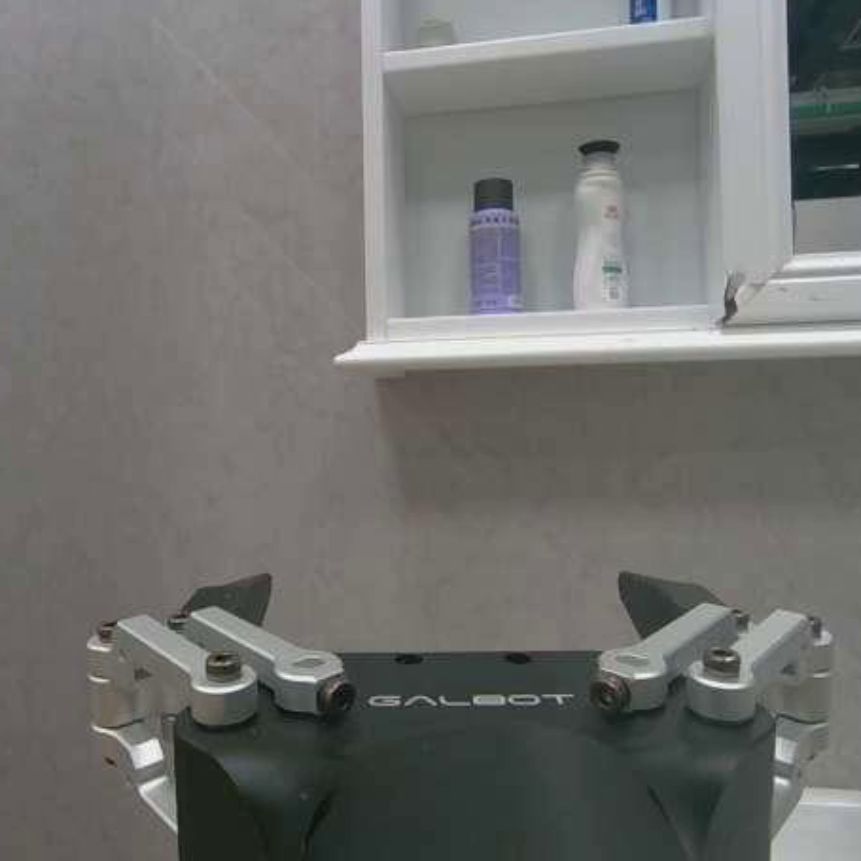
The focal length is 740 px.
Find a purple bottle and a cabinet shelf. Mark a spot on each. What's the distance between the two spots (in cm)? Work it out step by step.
Purple bottle: pixel (492, 248), depth ~ 62.1 cm
Cabinet shelf: pixel (557, 343), depth ~ 56.2 cm
Difference in the image plane ~ 9.5 cm
Depth difference = 62.1 - 56.2 = 5.9 cm
Straight-line distance = sqrt(difference in the image plane**2 + depth difference**2) = sqrt(9.5**2 + 5.9**2) = 11.2 cm
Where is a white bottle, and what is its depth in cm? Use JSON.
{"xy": [600, 231], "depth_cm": 61.0}
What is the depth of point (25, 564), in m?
0.792
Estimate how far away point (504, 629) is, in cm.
68.4
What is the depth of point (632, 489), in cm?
66.0
